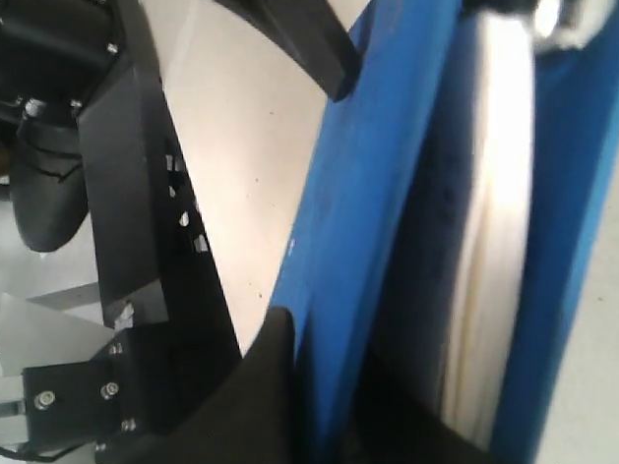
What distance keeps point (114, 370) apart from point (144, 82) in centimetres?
23.9

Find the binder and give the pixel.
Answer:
[368,194]

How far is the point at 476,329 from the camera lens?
0.256 ft

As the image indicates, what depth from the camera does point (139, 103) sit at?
0.420 metres

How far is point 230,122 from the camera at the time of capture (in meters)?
0.345

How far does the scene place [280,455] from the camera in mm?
62

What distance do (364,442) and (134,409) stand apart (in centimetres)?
30.6

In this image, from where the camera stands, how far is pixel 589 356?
17.7 centimetres

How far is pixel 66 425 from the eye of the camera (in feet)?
1.018

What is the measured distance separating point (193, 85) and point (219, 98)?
41 millimetres

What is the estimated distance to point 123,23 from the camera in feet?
1.422

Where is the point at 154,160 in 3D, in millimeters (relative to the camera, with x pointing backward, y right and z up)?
(-451, -145, 67)

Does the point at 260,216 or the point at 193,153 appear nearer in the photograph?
the point at 260,216

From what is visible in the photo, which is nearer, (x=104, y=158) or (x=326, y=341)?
(x=326, y=341)

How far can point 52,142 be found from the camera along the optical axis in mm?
535

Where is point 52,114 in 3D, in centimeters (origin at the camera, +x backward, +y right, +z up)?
(-48.7, -25.8, 11.9)

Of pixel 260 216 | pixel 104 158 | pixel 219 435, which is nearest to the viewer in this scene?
pixel 219 435

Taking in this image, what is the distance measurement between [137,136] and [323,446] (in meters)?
0.414
